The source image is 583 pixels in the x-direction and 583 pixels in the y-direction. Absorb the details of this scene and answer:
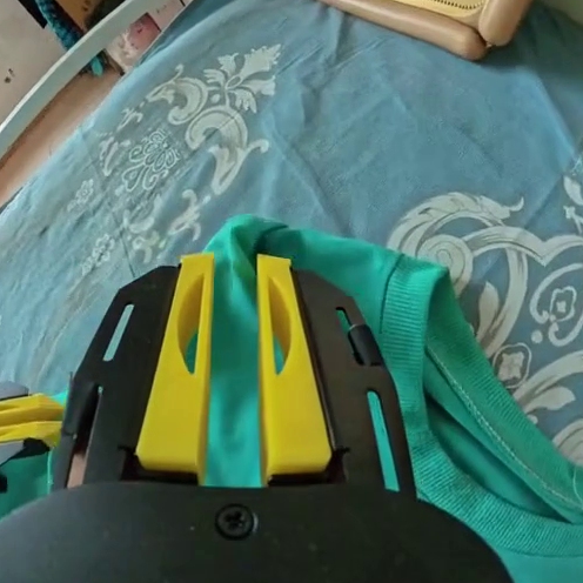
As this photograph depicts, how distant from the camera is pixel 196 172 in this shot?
0.295m

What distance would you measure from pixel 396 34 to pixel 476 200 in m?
0.202

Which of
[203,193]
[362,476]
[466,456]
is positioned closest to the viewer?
[362,476]

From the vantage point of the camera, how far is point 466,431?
16.8cm

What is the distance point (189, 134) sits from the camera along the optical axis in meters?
0.314

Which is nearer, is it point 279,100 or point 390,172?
point 390,172

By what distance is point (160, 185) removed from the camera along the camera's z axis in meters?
0.306

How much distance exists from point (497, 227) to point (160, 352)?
8.65 inches

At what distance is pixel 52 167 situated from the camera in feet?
1.289

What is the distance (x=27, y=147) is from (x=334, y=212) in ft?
8.008

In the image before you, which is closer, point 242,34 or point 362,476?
point 362,476

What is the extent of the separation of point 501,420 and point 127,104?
0.522 m

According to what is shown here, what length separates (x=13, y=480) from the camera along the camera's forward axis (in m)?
0.234

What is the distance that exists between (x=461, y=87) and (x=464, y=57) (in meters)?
0.037

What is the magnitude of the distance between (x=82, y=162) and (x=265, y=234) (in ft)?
1.096

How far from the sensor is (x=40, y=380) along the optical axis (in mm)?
283

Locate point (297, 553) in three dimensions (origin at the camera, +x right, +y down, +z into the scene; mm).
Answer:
(3, 42, 44)

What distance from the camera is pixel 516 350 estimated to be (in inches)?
7.01

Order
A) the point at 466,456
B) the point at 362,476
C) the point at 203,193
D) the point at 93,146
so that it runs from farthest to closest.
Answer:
the point at 93,146
the point at 203,193
the point at 466,456
the point at 362,476

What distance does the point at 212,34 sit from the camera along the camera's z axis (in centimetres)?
35.7

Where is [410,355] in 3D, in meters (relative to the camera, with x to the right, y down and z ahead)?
(0.066, 0.035, 0.175)

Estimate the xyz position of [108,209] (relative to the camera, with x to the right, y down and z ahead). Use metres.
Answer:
(-0.203, -0.091, 0.321)

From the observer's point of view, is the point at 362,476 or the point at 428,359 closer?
the point at 362,476
